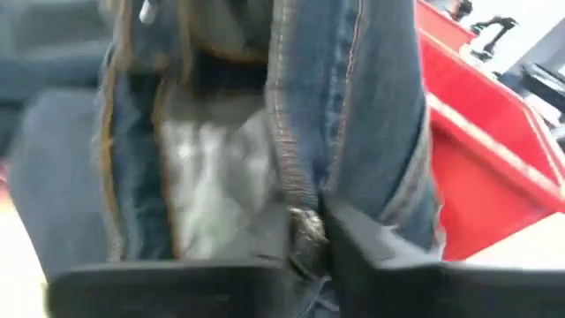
### What depth does the camera see pixel 493,155 at? A rough figure will do.
292 mm

### So how far is pixel 482,53 from pixel 36,33? A rough figure will do.
3026 mm

### Can you tell me whether pixel 546,91 or pixel 36,33 is closer to the camera?
pixel 36,33

### Could you estimate how far pixel 406,302 is from the camera? A rough figure will do.
51 mm

### what's the real distance pixel 493,155 to pixel 500,96
A rough figure will do.
412 mm

### How much farther off is pixel 482,53 than pixel 500,96? A rough figure will do.
1830 mm

### Is the camera more than 800 mm away from pixel 470,209? Reply YES or NO.
NO

